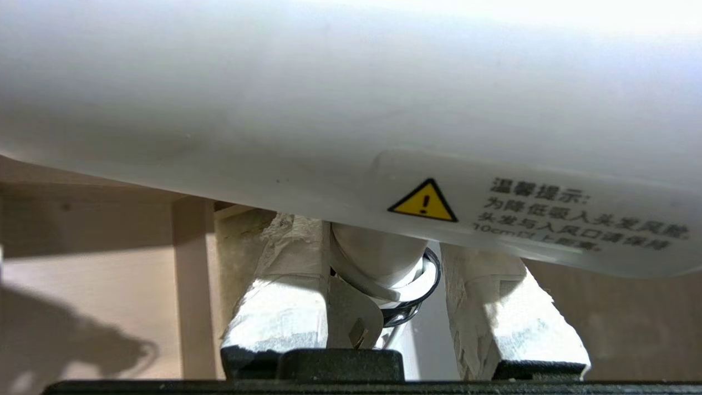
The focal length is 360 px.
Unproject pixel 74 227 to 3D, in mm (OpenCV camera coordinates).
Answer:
(-436, 48, 558)

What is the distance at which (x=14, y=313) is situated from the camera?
489 millimetres

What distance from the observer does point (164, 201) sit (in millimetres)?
654

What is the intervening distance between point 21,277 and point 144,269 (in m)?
0.161

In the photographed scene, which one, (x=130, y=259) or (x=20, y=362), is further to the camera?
(x=130, y=259)

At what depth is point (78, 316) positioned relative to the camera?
541 millimetres

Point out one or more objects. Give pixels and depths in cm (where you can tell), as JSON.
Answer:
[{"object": "yellow triangular warning label", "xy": [422, 202]}, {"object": "wooden divider", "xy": [193, 287], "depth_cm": 62.1}, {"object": "white hair dryer", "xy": [329, 109]}, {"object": "dark cord", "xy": [396, 318]}]

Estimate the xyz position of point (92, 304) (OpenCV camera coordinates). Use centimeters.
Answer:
(-40.6, 16.8, 55.7)

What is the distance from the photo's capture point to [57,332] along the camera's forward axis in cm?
52.0

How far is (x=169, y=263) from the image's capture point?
658mm

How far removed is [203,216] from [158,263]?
13.4cm

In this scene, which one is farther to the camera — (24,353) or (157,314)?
(157,314)

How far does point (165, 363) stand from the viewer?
625mm

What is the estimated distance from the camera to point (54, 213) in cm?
54.2

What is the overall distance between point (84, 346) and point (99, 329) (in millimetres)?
28

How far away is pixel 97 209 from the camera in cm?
58.8

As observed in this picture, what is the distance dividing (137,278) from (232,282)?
187 mm
